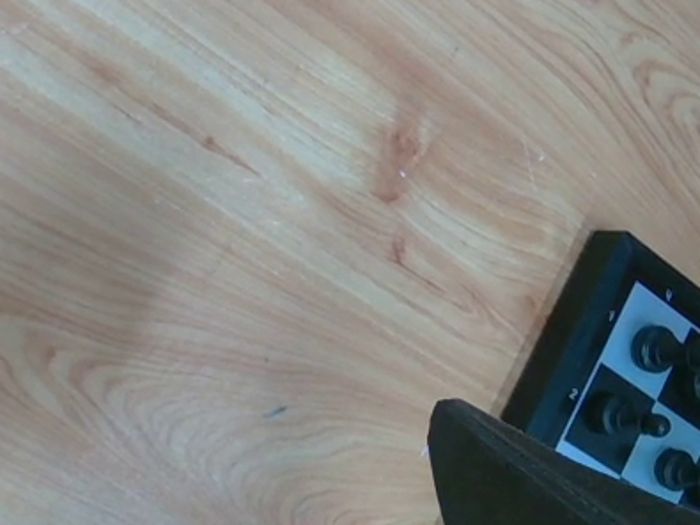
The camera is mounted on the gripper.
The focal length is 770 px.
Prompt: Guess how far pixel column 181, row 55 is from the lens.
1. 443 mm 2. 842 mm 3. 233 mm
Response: 3

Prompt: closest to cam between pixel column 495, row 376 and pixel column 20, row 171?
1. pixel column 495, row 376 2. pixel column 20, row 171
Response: 2

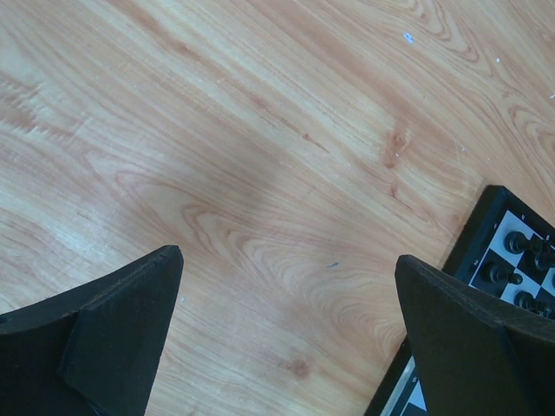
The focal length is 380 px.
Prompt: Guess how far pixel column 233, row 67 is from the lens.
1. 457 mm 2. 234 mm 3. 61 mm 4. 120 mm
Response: 2

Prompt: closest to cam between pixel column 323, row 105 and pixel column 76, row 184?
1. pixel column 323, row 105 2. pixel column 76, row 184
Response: 2

